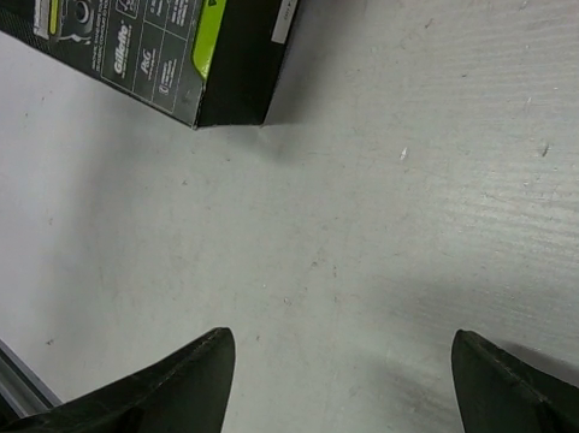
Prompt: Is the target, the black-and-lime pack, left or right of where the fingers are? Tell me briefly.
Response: Left.

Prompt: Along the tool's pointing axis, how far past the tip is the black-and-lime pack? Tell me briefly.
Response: Still 10.9 centimetres.

